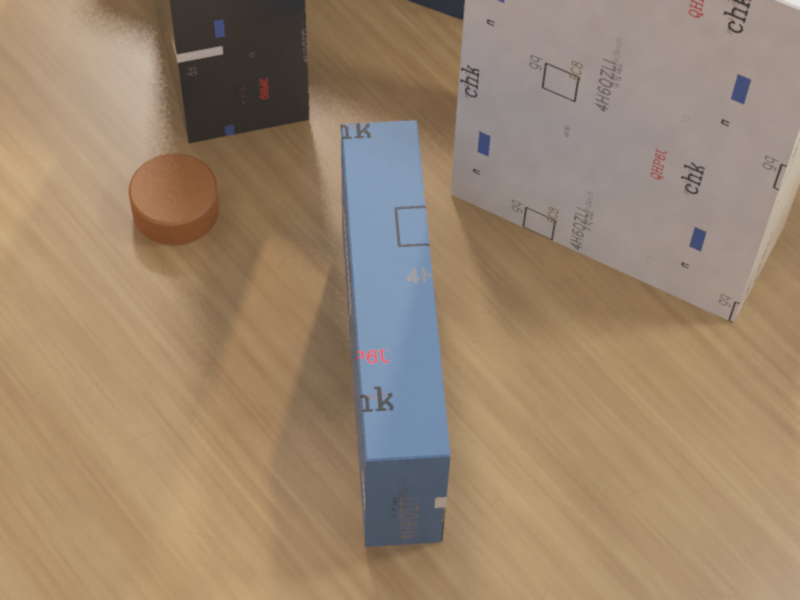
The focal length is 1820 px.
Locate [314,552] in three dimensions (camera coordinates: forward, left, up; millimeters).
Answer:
(822, 39, -114)

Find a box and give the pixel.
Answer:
(393, 336)

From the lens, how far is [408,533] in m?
0.813

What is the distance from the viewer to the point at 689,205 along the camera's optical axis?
833 millimetres

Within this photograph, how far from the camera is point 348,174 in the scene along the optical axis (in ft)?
2.704

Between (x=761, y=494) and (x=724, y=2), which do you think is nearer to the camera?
(x=724, y=2)

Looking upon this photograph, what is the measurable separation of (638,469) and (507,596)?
0.294ft

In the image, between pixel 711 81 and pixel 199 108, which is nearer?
pixel 711 81

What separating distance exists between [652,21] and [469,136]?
15.1cm

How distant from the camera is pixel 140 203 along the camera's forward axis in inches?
35.25

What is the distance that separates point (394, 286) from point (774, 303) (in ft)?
0.700

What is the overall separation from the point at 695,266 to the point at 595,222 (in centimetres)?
5.3

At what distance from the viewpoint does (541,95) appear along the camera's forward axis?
2.705 feet

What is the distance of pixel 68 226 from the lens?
912 mm

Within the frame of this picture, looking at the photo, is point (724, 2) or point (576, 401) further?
point (576, 401)

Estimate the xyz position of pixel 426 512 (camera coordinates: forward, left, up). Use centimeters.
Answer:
(79.6, -1.2, -9.3)

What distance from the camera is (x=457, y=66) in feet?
3.183

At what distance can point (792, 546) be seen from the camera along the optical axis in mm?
828
